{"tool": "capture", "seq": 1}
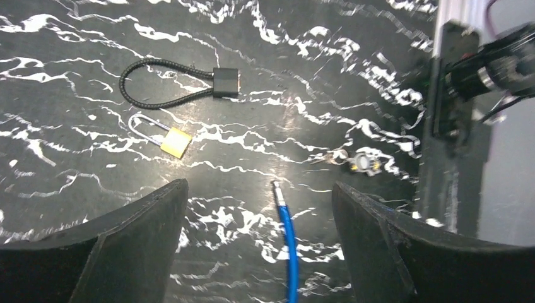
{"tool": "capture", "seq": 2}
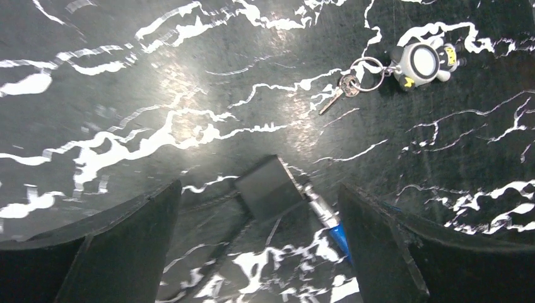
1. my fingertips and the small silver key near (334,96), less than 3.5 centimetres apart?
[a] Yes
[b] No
b
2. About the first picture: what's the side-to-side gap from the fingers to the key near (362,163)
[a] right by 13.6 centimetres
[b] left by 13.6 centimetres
a
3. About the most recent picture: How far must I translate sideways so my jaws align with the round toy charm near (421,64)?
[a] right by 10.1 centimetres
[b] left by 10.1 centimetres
a
